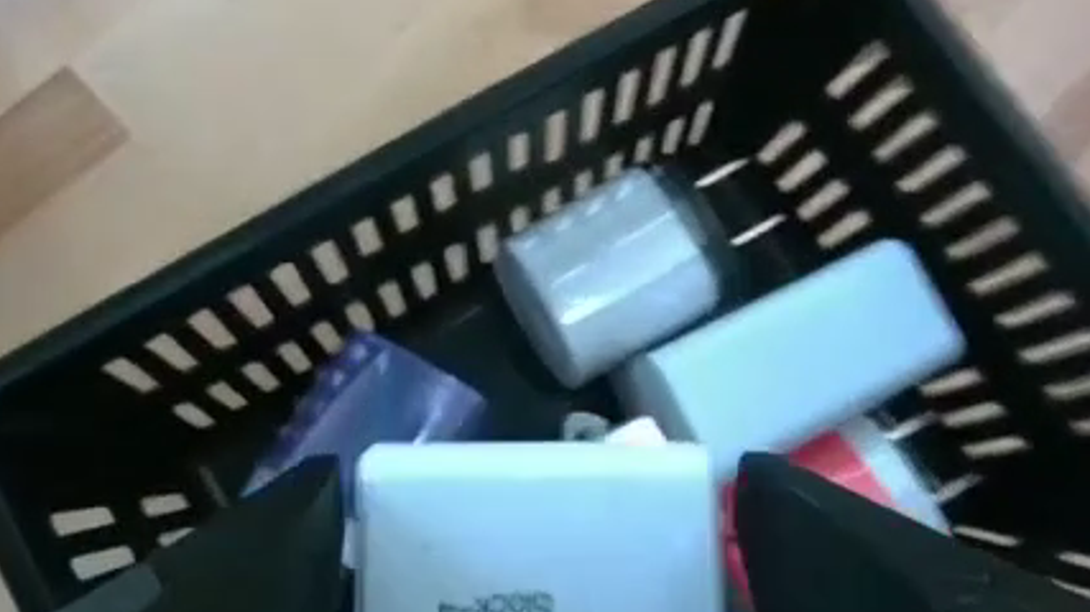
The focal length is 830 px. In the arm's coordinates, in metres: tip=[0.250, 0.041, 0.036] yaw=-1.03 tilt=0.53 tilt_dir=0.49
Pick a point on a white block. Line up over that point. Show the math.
White block: pixel (539, 590)
Spot straight below the gripper: (545, 485)
Gap right in the image ≈ -0.003 m
Gap up in the image ≈ -0.011 m
Image right, in the arm's axes = (cos(yaw), sin(yaw)) = (cos(-1.03), sin(-1.03)) = (0.515, -0.857)
Image up, in the arm's axes = (-sin(yaw), cos(yaw)) = (0.857, 0.515)
Move = gap right * image right + gap up * image up = -0.003 * (0.515, -0.857) + (-0.011) * (0.857, 0.515) = (-0.011, -0.003) m
Goal = tip + move = (0.250, 0.041) + (-0.011, -0.003) = (0.239, 0.038) m
Distance to move = sqrt((-0.011)^2 + (-0.003)^2) = 0.011 m
Already lined up (within 0.02 m)? 0.011 < 0.02, so yes
